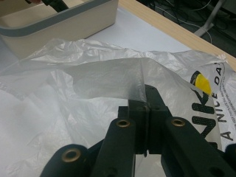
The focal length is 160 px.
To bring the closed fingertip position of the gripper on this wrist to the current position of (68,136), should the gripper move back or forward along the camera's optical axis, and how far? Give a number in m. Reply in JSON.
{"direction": "forward", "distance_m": 0.134}

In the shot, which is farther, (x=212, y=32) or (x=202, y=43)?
(x=212, y=32)

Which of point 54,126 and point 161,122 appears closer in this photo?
point 161,122

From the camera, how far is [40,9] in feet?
1.362

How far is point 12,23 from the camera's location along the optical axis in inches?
14.80

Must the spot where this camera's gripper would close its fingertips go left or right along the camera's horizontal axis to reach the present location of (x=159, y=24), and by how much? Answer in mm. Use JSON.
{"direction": "right", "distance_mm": 107}

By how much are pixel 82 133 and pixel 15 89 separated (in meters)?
0.138

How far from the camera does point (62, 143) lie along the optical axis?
0.785 ft

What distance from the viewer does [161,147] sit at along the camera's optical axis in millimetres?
78

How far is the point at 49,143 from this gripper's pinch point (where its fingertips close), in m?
0.187

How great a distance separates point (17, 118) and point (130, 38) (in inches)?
11.21

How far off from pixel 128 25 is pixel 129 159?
0.410 meters

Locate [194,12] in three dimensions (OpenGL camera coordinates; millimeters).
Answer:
(840, 839, -1707)

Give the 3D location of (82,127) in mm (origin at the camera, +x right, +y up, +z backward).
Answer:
(-53, -59, -243)

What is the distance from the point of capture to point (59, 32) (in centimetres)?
29.9

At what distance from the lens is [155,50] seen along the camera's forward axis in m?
0.371

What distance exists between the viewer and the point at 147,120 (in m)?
0.080

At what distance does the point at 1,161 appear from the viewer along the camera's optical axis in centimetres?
22.3

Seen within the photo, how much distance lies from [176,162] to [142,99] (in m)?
0.040

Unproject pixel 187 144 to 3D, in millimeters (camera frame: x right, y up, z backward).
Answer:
(25, -20, -56)

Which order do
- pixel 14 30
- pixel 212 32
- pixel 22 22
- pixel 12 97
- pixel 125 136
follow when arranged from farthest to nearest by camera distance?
pixel 212 32, pixel 22 22, pixel 12 97, pixel 14 30, pixel 125 136

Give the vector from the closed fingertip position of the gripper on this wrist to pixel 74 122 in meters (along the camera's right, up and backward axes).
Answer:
(-0.081, -0.046, -0.137)

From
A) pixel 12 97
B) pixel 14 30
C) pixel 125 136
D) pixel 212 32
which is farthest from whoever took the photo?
pixel 212 32

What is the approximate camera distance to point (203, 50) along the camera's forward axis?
41.3 centimetres

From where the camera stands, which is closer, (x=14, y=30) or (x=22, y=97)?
(x=14, y=30)

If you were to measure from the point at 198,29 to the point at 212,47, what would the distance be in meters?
1.274

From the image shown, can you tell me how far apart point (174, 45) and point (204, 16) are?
166.3 centimetres
